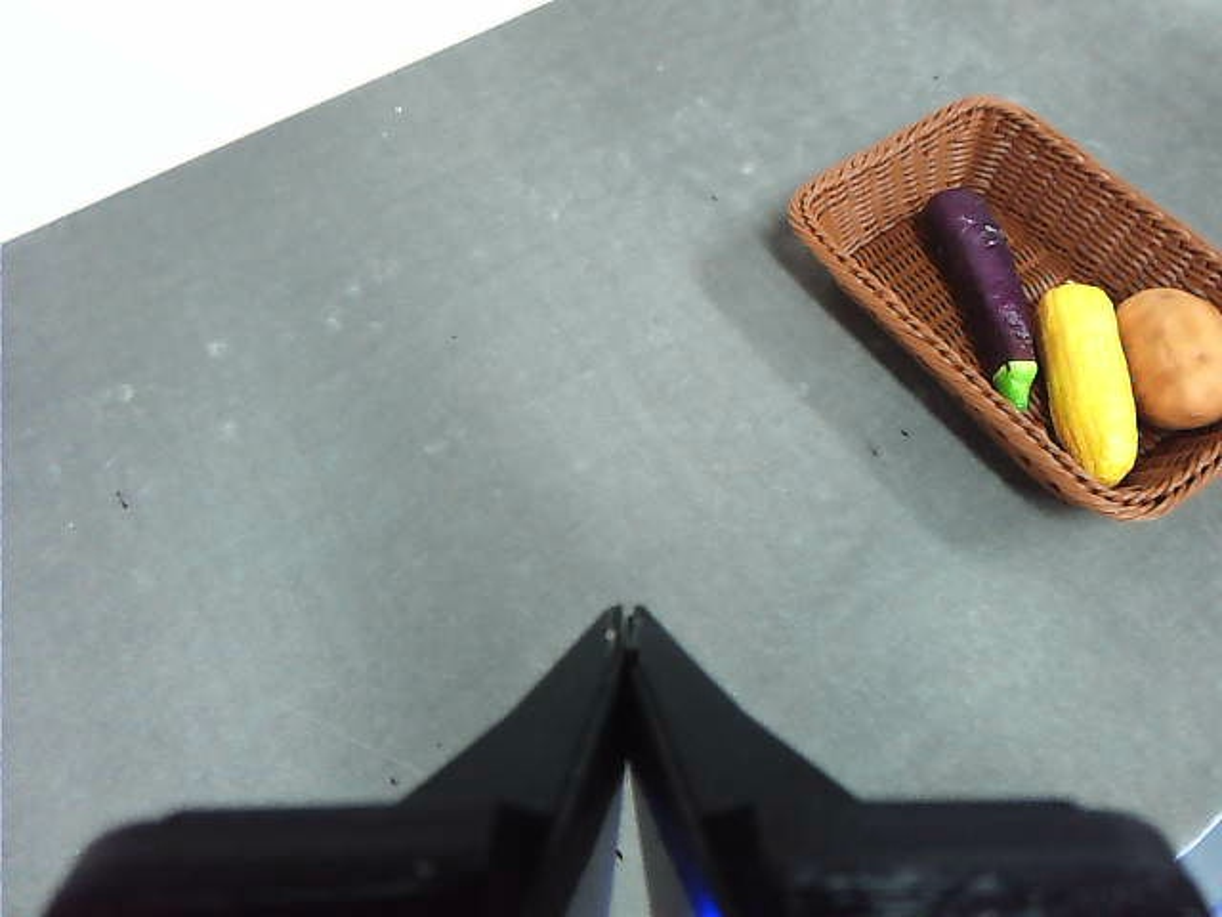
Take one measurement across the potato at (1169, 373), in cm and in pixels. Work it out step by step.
Real span ≈ 8.6 cm
Edges: (1169, 289), (1169, 428)
Span in the image = 428 − 289 = 139 px
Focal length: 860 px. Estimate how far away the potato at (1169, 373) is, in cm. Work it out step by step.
Depth = focal length × real span ÷ span in the image = 860 × 8.6 ÷ 139 = 53.2 cm
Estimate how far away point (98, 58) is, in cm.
61.8
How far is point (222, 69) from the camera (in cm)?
67.4
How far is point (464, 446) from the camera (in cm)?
56.3
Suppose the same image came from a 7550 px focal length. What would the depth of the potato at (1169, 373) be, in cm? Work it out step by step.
Depth = focal length × real span ÷ span in the image = 7550 × 8.6 ÷ 139 = 467.1 cm
